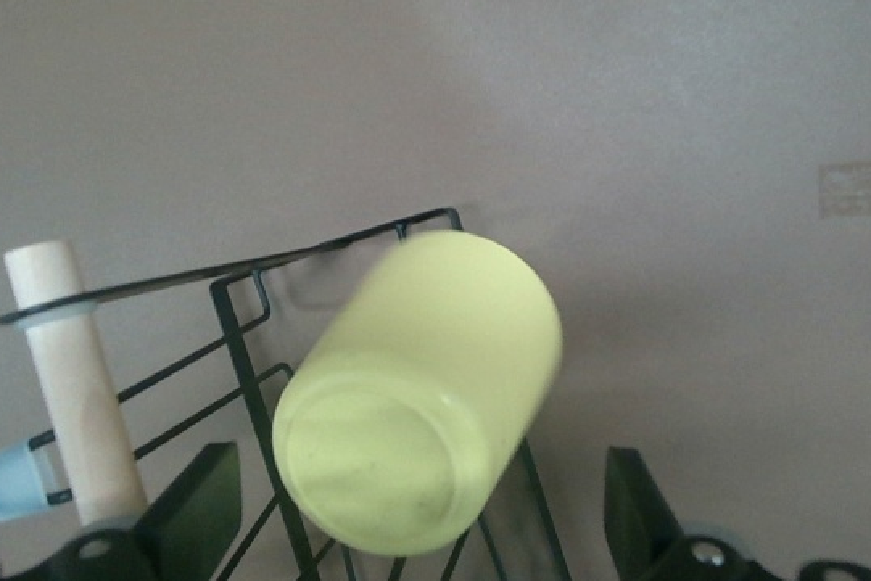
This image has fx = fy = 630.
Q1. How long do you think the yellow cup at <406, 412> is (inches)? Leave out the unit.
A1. 3.7

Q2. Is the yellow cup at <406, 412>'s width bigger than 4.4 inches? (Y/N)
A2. N

